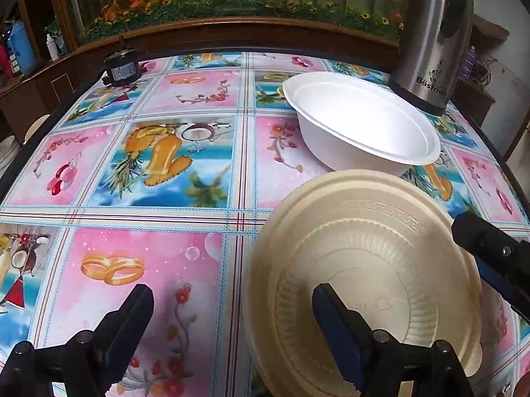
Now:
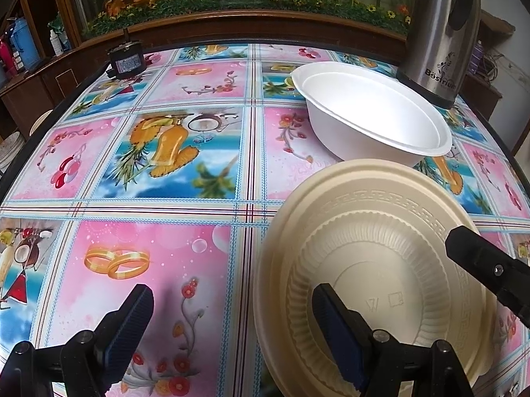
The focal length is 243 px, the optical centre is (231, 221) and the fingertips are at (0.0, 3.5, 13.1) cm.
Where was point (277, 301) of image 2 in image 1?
[267, 307]
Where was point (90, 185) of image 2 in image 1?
[86, 192]
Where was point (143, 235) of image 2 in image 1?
[138, 243]
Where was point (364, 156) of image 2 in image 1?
[352, 167]
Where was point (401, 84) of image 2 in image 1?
[392, 93]
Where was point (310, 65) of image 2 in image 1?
[302, 76]
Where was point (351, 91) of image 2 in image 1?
[342, 101]
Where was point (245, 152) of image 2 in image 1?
[237, 162]
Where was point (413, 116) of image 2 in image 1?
[402, 125]
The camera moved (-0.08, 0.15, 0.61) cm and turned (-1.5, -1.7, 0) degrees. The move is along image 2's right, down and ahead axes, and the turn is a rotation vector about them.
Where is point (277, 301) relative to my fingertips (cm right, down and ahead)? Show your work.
In image 1: (267, 307)
Lens distortion: small
With the camera's turn undone = (267, 307) rotated by (1.5, 1.7, 0) degrees = (274, 300)
Disparity in x = 274 - 277 = -3 px, too small to triangulate
Estimated depth ≈ 9.0 cm
Right of the camera ≈ 1.8 cm
Down from the camera ≈ 3.2 cm
Offset = (right, down, depth) - fingertips = (1.8, 3.2, 9.0) - (0.0, 3.5, 13.1) = (1.8, -0.3, -4.1) cm
Between the fingers? maybe
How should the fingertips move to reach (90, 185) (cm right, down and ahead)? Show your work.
In image 1: (86, 192)
Lens distortion: too large to triangulate
Estimated depth ≈ 19.6 cm
Right of the camera ≈ -13.0 cm
Down from the camera ≈ -3.3 cm
Offset = (right, down, depth) - fingertips = (-13.0, -3.3, 19.6) - (0.0, 3.5, 13.1) = (-13.0, -6.8, 6.5) cm
Between the fingers? no
